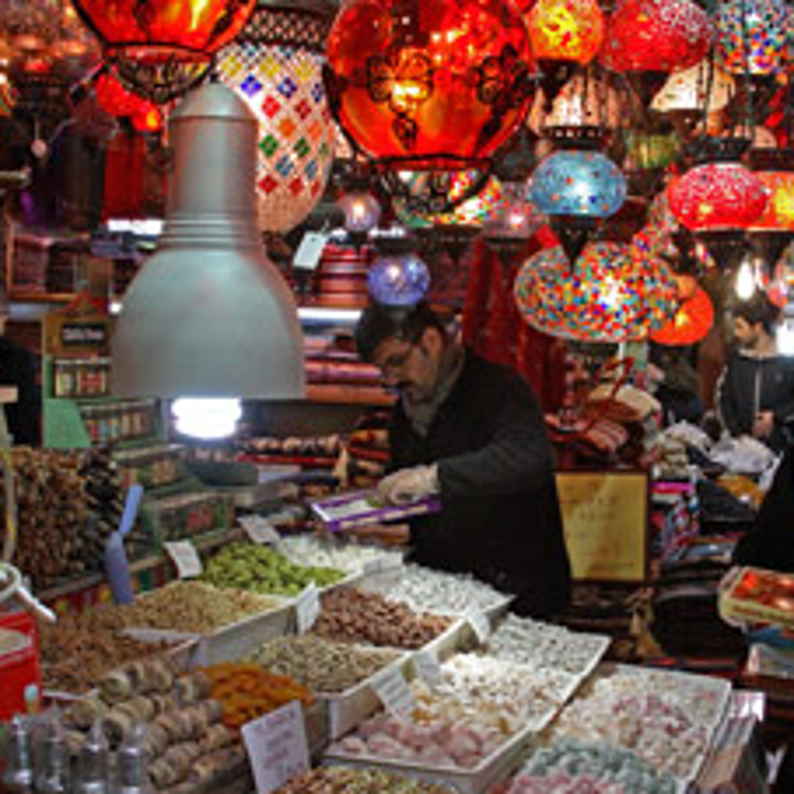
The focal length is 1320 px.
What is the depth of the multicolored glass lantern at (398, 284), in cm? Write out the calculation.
Endpoints: (366, 281), (430, 281)
Physical size ≈ 26.0 cm
Size in pixels = 430 - 366 = 64 px
Depth = focal length × physical size / size in pixels = 1320 × 26.0 / 64 = 536.2 cm
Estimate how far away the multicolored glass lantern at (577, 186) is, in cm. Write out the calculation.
Endpoints: (528, 186), (627, 186)
Physical size ≈ 25.9 cm
Size in pixels = 627 - 528 = 99 px
Depth = focal length × physical size / size in pixels = 1320 × 25.9 / 99 = 345.3 cm
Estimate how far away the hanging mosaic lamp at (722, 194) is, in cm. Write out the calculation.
Endpoints: (666, 198), (767, 198)
Physical size ≈ 32.6 cm
Size in pixels = 767 - 666 = 101 px
Depth = focal length × physical size / size in pixels = 1320 × 32.6 / 101 = 426.1 cm
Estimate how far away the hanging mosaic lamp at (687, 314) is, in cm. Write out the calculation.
Endpoints: (705, 290), (662, 346)
Physical size ≈ 31.6 cm
Size in pixels = √((705 - 662)² + (346 - 290)²) = 71 px
Depth = focal length × physical size / size in pixels = 1320 × 31.6 / 71 = 587.5 cm
